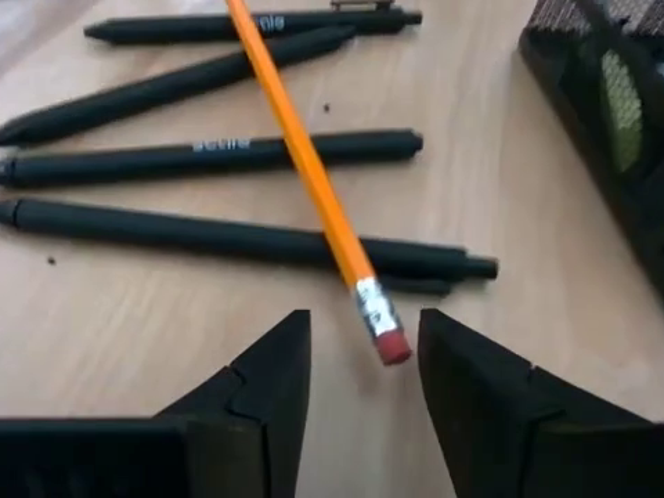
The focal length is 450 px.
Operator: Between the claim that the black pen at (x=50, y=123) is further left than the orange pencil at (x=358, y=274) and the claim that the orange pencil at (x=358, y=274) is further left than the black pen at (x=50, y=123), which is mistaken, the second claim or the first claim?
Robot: the second claim
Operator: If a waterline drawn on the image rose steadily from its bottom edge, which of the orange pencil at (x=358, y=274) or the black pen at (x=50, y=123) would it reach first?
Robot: the orange pencil
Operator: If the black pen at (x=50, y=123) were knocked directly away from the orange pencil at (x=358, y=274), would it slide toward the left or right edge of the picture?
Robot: left
